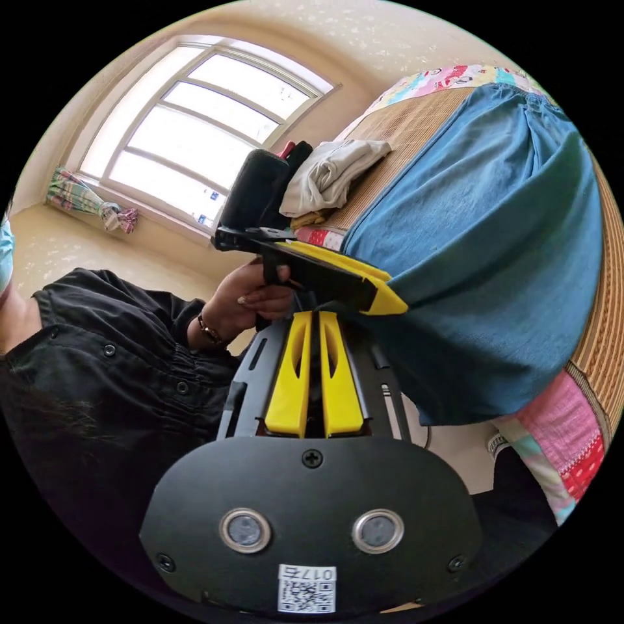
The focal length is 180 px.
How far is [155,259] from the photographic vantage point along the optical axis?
113.0 centimetres

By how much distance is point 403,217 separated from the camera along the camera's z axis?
27.1cm

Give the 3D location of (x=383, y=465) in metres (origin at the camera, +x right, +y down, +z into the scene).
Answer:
(0.021, 0.043, 0.041)

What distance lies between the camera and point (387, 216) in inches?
11.64

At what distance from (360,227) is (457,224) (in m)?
0.19

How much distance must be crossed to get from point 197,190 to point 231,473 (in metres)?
1.90

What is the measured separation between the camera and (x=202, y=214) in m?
1.29

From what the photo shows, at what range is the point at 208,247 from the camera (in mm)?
1380

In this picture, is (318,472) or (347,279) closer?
(318,472)

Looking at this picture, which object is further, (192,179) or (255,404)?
(192,179)

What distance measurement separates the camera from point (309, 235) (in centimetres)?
54.2

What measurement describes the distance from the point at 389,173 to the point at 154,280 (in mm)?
1452

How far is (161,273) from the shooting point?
3.567ft

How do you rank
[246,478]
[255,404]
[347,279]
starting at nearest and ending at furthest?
[246,478] < [255,404] < [347,279]

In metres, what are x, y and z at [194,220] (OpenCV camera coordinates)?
(-1.024, -0.855, 1.275)

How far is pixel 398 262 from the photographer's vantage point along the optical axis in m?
0.26

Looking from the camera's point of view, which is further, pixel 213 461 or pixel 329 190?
pixel 329 190

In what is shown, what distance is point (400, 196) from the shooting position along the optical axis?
28.4 cm

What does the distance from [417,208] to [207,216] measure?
66.17 inches

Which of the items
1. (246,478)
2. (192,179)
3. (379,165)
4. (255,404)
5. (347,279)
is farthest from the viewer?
(192,179)

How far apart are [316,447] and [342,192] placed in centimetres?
51.0

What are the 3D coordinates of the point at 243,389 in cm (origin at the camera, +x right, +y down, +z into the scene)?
(-2.9, 3.0, 7.1)

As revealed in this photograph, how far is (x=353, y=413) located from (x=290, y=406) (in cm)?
2.4
